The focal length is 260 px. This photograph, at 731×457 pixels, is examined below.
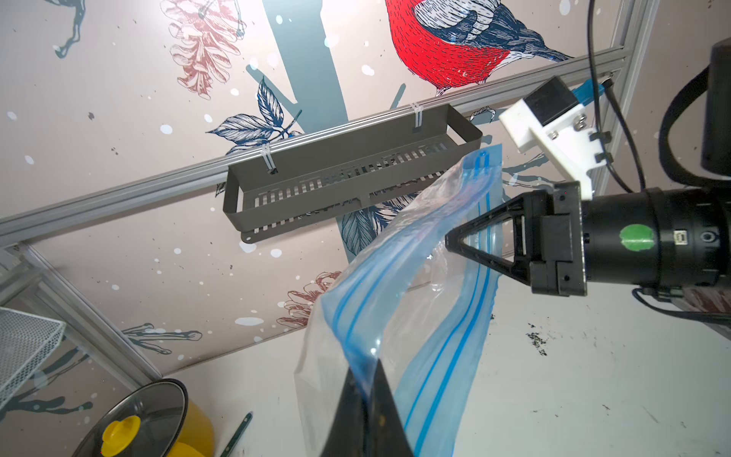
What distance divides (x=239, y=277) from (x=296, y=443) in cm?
33.0

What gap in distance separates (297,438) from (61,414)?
0.44m

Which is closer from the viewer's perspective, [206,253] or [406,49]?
[406,49]

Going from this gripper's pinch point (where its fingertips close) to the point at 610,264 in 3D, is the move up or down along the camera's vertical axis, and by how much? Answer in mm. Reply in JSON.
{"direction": "up", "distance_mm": 27}

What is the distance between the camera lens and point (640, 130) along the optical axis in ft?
1.78

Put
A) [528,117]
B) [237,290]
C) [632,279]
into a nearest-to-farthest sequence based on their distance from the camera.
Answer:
[632,279], [528,117], [237,290]

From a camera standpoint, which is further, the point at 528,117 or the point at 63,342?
the point at 63,342

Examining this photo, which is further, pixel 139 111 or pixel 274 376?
pixel 274 376

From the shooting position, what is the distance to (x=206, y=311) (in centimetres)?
61.1

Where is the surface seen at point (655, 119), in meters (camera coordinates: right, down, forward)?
(0.588, -0.198, 0.517)

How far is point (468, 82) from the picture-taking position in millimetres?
512

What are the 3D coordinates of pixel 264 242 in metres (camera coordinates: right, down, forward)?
(-0.223, 0.040, 0.573)

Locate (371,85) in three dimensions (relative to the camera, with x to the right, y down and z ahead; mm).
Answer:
(13, -241, 480)

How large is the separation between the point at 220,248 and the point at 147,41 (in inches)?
13.78

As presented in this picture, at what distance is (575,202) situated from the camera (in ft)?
0.49

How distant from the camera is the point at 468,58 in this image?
0.49 m

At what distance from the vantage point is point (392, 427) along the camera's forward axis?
0.06 m

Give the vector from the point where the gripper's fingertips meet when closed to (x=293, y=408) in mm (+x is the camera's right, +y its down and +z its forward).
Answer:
(-138, 289, 409)

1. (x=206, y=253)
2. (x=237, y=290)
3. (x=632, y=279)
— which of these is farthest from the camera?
(x=237, y=290)

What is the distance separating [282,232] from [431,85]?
384mm

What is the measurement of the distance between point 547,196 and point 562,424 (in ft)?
1.38

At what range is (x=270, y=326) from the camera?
2.207ft

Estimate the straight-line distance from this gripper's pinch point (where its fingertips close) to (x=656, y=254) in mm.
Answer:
176

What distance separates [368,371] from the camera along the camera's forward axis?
0.08 meters

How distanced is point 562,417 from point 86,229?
877 mm

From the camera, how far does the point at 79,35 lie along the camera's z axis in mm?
362

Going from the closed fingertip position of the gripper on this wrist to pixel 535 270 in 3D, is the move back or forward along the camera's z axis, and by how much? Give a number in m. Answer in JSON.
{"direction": "forward", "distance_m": 0.071}
